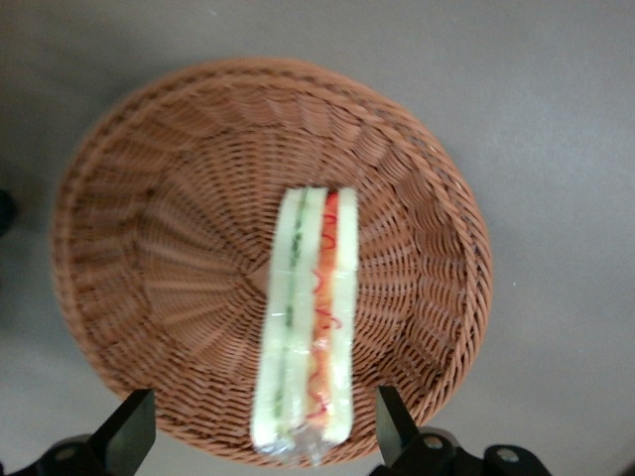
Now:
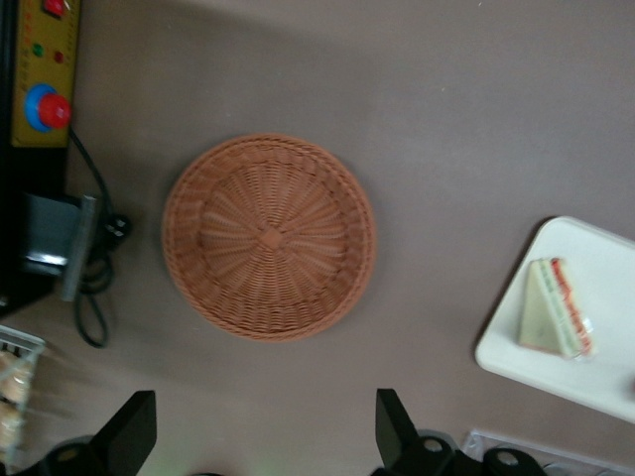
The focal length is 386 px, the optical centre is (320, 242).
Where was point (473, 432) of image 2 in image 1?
out of view
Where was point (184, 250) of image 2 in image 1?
[95, 279]
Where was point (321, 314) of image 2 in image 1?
hidden
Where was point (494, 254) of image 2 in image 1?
out of view
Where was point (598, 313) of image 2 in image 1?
out of view
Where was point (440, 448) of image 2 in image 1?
on the gripper
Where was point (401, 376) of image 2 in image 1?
out of view
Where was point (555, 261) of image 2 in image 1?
out of view
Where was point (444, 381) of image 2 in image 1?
out of view
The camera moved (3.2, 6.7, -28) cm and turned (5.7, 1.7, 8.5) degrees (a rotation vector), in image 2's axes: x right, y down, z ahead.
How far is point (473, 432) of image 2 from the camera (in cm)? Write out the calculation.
Match in image 1: out of view, so can't triangulate
Depth ≈ 65.4 cm
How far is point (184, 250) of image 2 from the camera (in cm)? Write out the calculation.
Match in image 1: (95, 279)
Lens distortion: small
Corrected for the turn = (95, 279) rotated by (-5.7, -1.7, -8.5) degrees = (86, 354)
Shift in y = 354 - 250 = 104 px
Pixels from centre = 354 - 242 = 112 px
Depth = (focal length × move down - pixels from centre × move ahead) / shift = (386 × 6.7 - 112 × (-28)) / 104 = (2586.2 - (-3136)) / 104 = 5722.2 / 104 = 55.0 cm
